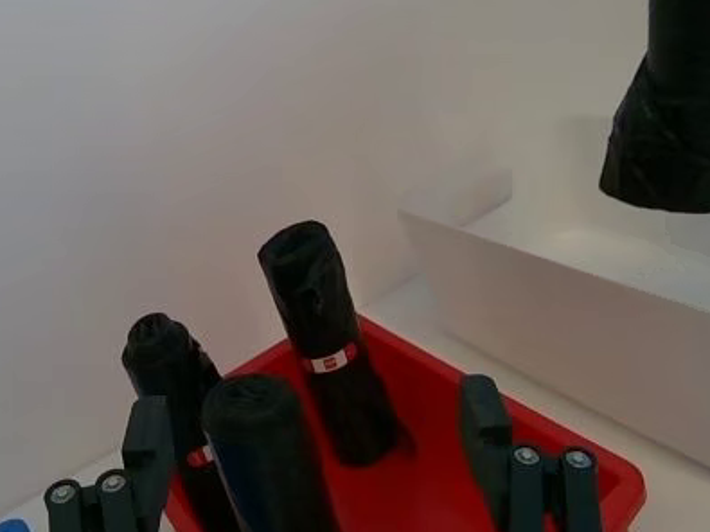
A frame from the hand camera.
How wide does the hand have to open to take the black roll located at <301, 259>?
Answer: Approximately 0.04 metres
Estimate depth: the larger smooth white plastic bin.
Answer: Approximately 0.33 metres
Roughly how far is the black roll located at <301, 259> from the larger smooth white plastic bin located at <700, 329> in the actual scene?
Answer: Approximately 0.20 metres
